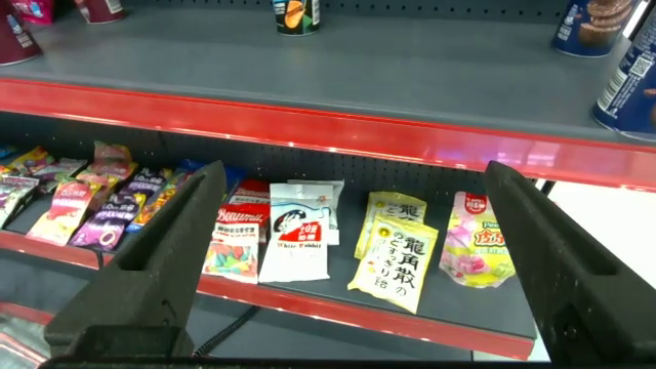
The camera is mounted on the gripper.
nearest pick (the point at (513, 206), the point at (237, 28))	point at (513, 206)
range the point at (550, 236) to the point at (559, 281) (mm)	12
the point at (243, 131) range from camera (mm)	358
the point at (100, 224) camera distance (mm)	763
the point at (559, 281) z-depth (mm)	83
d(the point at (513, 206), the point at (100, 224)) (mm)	873
